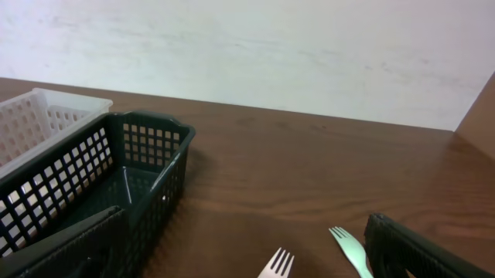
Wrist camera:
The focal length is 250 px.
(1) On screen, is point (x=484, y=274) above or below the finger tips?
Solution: below
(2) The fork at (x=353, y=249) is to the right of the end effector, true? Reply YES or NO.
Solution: YES
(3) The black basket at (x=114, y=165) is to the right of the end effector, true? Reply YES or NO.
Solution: NO
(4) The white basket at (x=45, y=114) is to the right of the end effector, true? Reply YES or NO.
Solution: NO
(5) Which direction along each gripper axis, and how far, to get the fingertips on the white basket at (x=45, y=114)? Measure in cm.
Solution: 28.8 centimeters left, 4.6 centimeters down and 26.3 centimeters forward
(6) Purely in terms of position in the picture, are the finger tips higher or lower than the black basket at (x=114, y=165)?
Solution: lower
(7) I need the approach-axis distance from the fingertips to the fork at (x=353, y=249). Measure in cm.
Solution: 13.7 centimeters
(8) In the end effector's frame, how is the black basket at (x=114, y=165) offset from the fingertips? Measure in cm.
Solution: 18.8 centimeters left, 11.2 centimeters down and 23.4 centimeters forward
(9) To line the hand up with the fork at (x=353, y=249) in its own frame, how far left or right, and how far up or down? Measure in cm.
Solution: 12.3 centimeters right and 16.6 centimeters down
